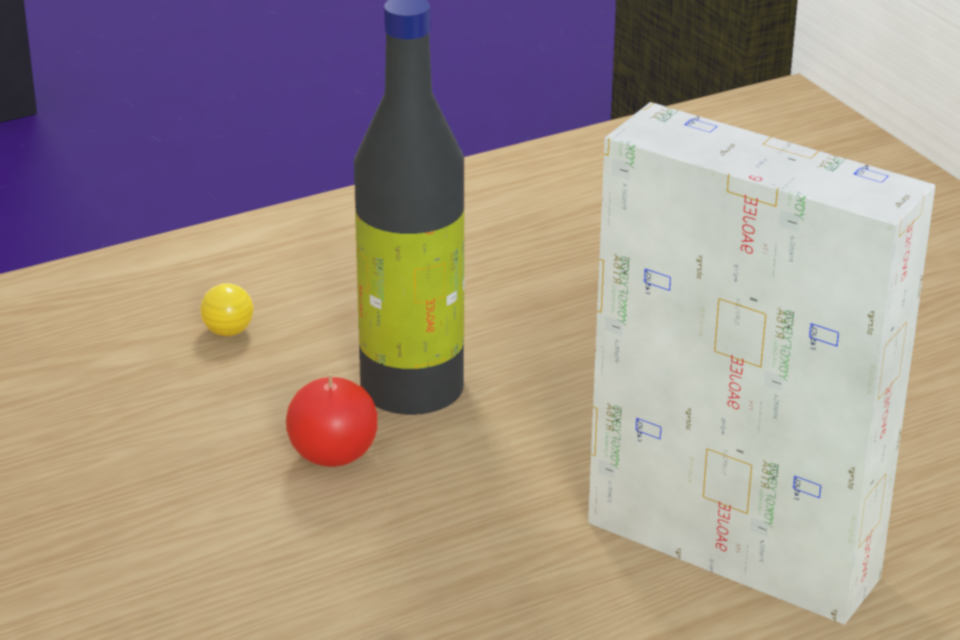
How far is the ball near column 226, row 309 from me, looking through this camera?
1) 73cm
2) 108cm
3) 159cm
3) 159cm
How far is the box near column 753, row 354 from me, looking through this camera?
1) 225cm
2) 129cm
2) 129cm
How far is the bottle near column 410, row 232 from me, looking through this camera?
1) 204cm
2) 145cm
2) 145cm
